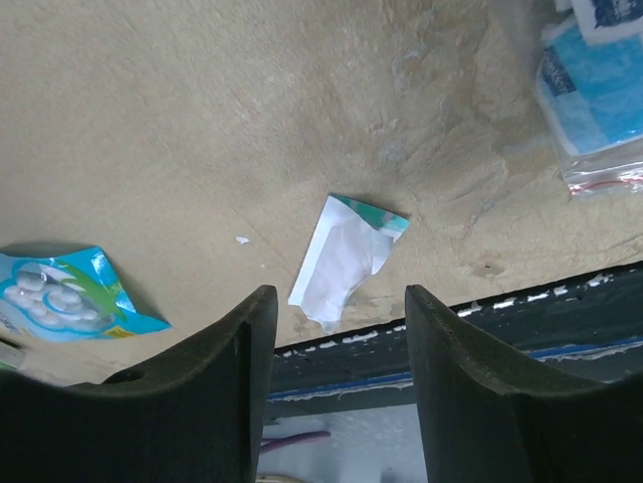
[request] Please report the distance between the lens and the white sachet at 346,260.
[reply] The depth at the white sachet at 346,260 is 7.0 inches.
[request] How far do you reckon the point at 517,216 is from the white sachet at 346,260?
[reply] The distance of the point at 517,216 from the white sachet at 346,260 is about 2.7 inches.
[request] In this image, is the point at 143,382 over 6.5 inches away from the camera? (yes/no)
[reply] no
